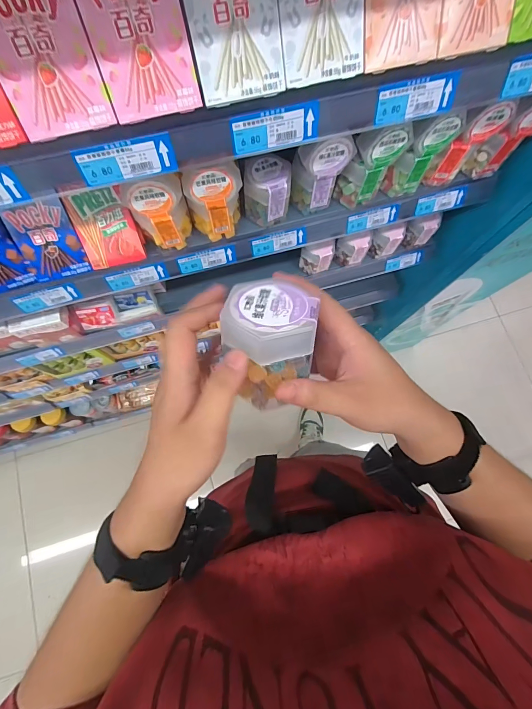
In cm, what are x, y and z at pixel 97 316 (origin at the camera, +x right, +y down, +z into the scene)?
(-36.4, -8.2, 73.4)

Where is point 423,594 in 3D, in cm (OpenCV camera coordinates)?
(11.6, 17.7, 24.9)

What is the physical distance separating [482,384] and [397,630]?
181.3cm

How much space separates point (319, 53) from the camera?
333 millimetres

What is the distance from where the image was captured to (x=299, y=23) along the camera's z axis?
317mm

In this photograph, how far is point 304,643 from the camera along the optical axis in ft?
0.788

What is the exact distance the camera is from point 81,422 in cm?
145.8

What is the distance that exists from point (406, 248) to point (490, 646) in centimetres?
79.3

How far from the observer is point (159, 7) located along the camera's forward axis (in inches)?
11.45

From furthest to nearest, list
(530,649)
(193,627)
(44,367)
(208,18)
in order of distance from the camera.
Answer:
(44,367) > (208,18) > (193,627) > (530,649)

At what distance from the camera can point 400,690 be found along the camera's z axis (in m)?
0.195

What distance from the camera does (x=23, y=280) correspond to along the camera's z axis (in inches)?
20.71

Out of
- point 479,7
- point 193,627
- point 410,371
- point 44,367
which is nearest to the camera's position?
point 193,627

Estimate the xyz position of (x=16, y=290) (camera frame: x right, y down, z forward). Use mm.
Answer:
(-396, -101, 536)

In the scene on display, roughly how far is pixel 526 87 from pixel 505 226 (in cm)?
32.7

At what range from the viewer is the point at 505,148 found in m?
0.565

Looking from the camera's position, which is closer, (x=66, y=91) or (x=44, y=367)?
(x=66, y=91)

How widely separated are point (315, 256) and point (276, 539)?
0.573m

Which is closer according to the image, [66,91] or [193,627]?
[193,627]

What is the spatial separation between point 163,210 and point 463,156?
1.605 feet

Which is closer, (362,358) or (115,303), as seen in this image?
(362,358)

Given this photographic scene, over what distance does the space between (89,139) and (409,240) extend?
703 mm

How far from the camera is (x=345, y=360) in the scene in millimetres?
274
